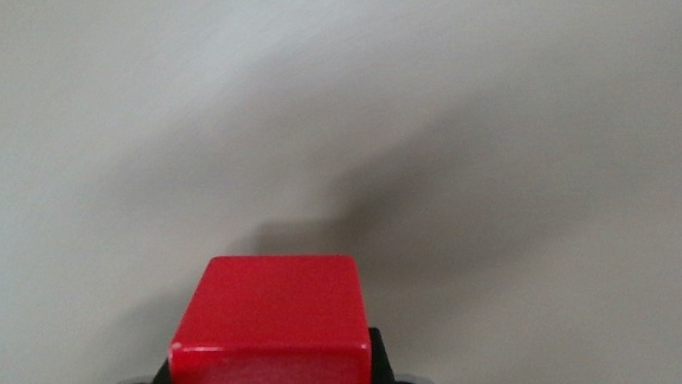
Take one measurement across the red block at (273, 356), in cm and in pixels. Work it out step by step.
Real size ~ 4.9 cm
Opposite edges: (169, 356), (370, 356)
Apparent size = 370 - 169 = 201 px
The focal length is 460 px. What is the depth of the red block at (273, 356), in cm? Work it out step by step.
Depth = focal length * real size / apparent size = 460 * 4.9 / 201 = 11.2 cm
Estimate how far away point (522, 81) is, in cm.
18.4
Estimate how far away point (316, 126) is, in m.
0.187
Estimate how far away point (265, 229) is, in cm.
19.6
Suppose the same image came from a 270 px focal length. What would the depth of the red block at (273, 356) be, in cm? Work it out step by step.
Depth = focal length * real size / apparent size = 270 * 4.9 / 201 = 6.6 cm
